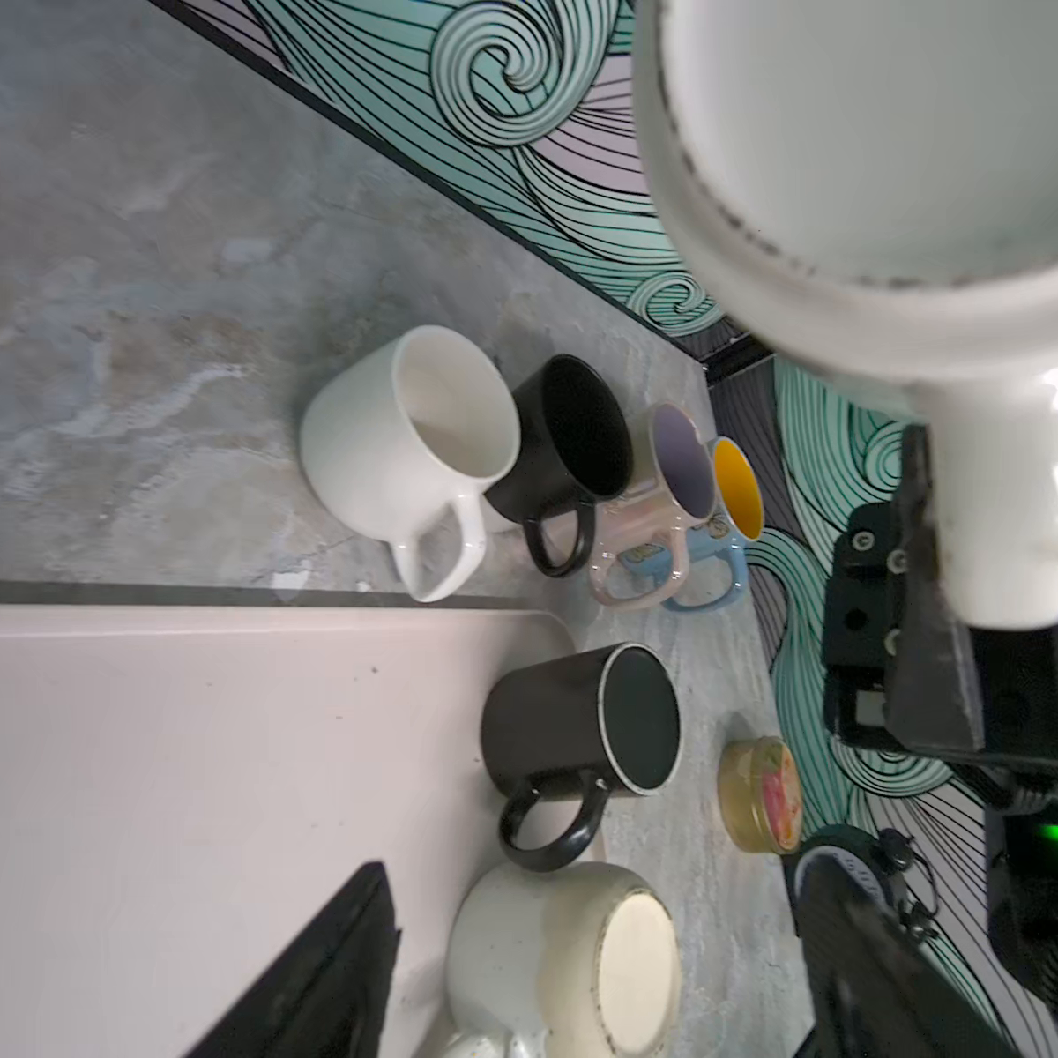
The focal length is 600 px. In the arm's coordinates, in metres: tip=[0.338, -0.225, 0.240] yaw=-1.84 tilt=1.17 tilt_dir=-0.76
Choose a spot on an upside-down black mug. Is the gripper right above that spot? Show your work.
Upside-down black mug: pixel (576, 724)
Going straight down, the gripper lands at: (148, 887)
Offset right in the image ≈ 0.156 m
Offset up in the image ≈ 0.070 m
Image right, in the arm's axes = (cos(yaw), sin(yaw)) = (cos(-1.84), sin(-1.84)) = (-0.266, -0.964)
Image up, in the arm's axes = (-sin(yaw), cos(yaw)) = (0.964, -0.266)
Move = offset right · image right + offset up · image up = 0.156 · (-0.266, -0.964) + 0.070 · (0.964, -0.266) = (0.026, -0.169) m
Target = tip + move = (0.338, -0.225) + (0.026, -0.169) = (0.364, -0.394) m
Length of the move = √(0.026² + (-0.169)²) = 0.171 m
Lined up (within 0.02 m)? 0.171 ≥ 0.02, so no
